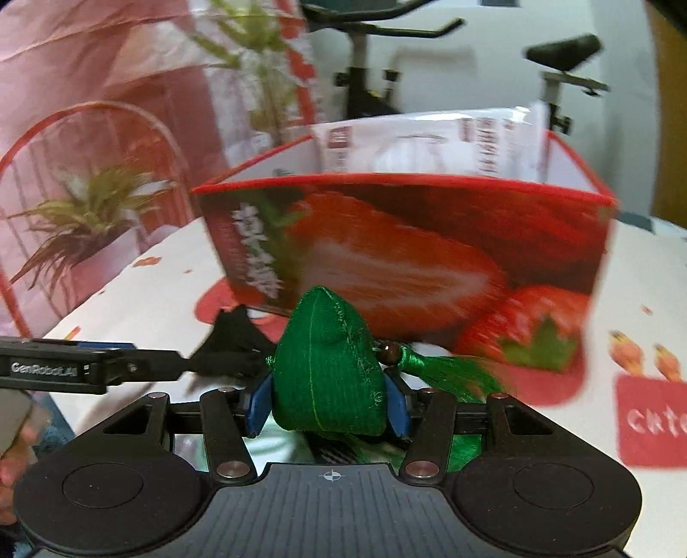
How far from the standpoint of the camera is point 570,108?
70.1cm

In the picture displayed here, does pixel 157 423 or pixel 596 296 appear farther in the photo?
pixel 596 296

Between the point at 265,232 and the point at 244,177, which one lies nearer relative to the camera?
the point at 265,232

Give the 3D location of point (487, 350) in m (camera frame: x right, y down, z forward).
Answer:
(0.106, 0.034, 0.196)

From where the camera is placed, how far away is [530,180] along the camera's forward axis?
0.254 meters

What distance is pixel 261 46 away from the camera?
578mm

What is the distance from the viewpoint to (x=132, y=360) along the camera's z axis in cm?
15.5

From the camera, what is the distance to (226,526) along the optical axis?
4.4 cm

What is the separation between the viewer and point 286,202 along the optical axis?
20.3cm

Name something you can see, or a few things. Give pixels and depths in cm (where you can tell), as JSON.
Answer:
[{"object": "brown bead", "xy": [389, 351]}, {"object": "pyramid", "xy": [329, 369], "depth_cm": 12.7}, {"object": "green silk tassel", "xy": [451, 365], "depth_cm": 19.4}]

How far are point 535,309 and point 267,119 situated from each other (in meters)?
0.723

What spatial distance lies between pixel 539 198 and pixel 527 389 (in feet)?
0.403

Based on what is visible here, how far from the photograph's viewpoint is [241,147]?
2.092ft

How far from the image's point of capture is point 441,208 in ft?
0.509

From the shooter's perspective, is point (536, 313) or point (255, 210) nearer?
point (536, 313)

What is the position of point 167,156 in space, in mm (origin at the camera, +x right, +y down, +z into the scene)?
(-299, -262, 493)

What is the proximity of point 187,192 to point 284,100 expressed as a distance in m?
0.364

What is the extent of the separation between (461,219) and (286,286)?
150 mm
